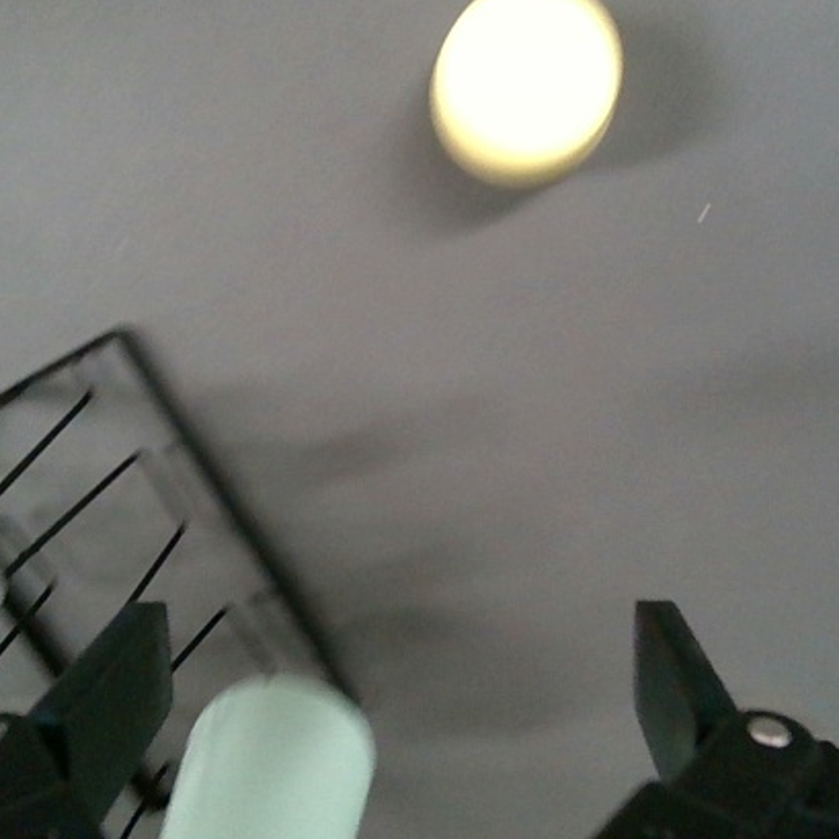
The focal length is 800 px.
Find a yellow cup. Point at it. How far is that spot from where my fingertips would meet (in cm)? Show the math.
Where the fingertips would meet: pixel (385, 638), depth ≈ 16.4 cm
Yellow cup: pixel (530, 78), depth ≈ 24.7 cm
Ahead = object depth − fingertip depth = 24.7 − 16.4 = 8.3 cm
Right of the fingertips ≈ 4.0 cm
Down from the fingertips ≈ -14.4 cm
Total distance = √(ahead² + right² + down²) = √(8.3² + 4.0² + (-14.4)²) = 17.1 cm
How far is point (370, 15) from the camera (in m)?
0.33
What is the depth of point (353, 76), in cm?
33.1
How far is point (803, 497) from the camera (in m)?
0.37
